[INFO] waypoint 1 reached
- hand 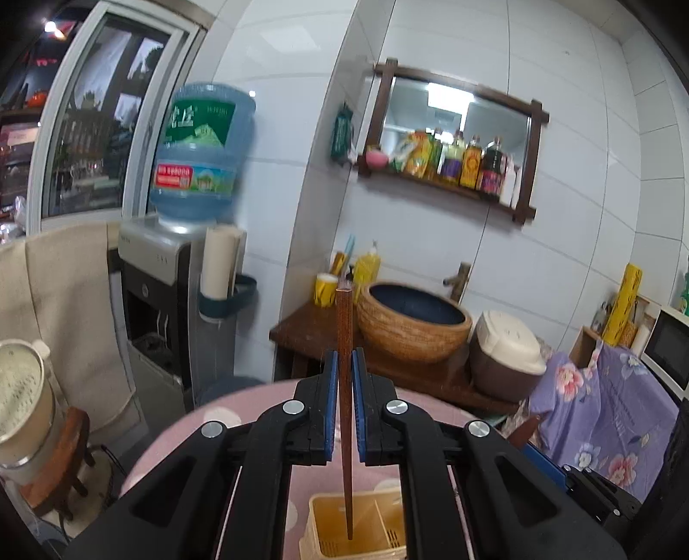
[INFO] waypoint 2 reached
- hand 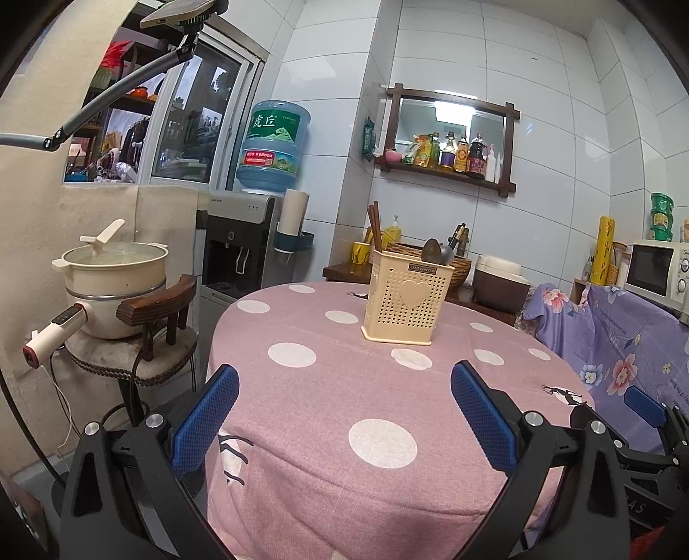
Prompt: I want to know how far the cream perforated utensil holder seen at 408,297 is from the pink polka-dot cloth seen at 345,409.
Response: 23.9 centimeters

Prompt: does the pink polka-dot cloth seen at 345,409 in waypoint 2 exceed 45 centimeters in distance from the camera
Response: No

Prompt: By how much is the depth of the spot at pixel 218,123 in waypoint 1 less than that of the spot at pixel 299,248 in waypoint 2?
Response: 48.3 centimeters

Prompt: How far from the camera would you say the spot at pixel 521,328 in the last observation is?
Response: 84.3 centimeters

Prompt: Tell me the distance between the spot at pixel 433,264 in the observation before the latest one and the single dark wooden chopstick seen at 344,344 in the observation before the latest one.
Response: 100.1 centimeters

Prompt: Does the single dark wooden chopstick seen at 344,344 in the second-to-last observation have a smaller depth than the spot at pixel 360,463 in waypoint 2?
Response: Yes

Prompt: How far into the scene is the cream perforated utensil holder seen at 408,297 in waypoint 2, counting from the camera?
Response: 44.9 centimeters

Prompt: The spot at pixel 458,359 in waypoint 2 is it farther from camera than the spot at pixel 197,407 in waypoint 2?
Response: Yes

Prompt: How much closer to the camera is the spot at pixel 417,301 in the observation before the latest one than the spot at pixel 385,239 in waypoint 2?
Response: 37.1 centimeters

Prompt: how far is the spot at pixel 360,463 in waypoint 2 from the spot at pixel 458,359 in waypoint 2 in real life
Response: 30.8 centimeters

